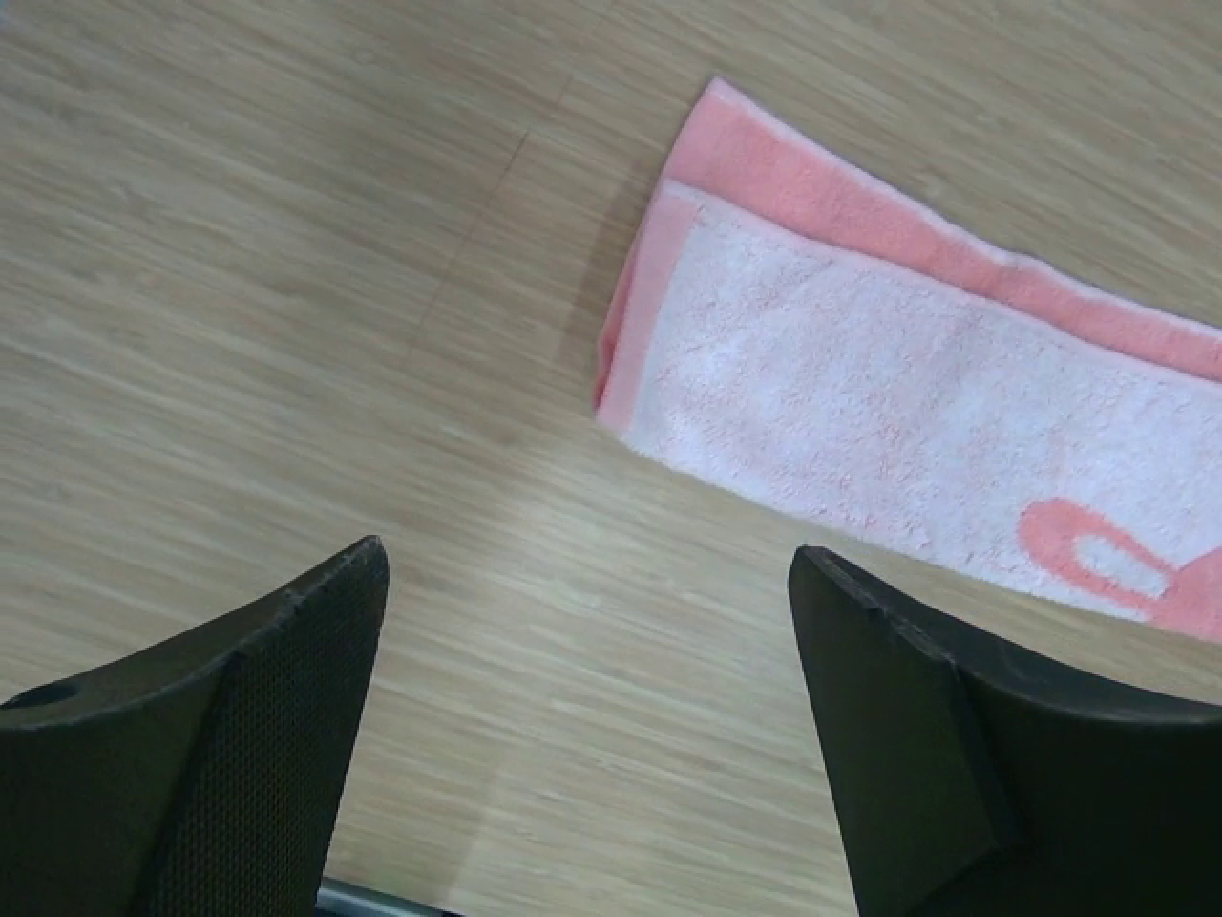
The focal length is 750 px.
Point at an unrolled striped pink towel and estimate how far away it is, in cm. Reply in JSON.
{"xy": [816, 348], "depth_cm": 30.5}
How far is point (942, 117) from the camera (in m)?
0.290
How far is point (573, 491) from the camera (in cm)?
31.0
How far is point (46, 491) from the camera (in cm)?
29.1
